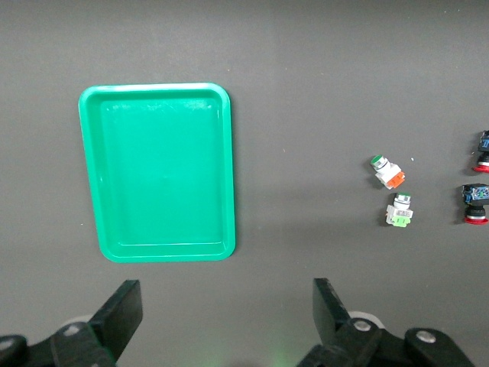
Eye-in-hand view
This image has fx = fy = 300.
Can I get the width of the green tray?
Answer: approximately 26.3 cm
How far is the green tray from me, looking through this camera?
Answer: approximately 55.2 cm
